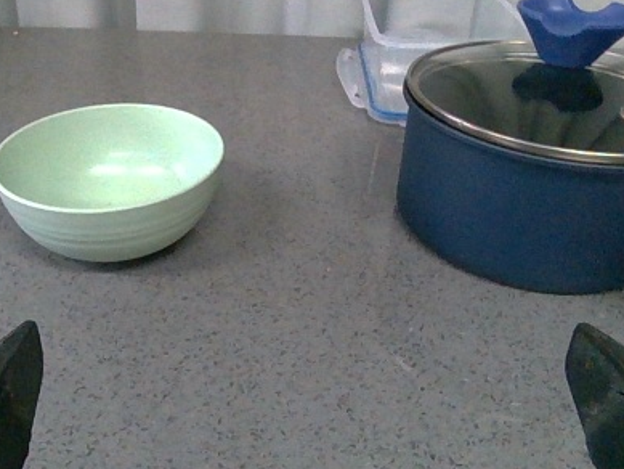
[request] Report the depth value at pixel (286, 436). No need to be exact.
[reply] 28 cm.
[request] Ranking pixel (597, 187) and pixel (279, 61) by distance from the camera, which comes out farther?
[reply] Pixel (279, 61).
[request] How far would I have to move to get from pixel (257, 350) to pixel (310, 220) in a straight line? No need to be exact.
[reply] 12 cm.
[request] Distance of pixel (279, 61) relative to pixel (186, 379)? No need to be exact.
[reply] 45 cm.
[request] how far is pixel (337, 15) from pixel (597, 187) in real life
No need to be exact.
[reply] 48 cm.
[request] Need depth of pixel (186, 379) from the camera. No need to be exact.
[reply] 30 cm.
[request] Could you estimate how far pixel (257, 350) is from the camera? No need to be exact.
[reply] 32 cm.
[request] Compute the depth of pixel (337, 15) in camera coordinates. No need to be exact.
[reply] 74 cm.
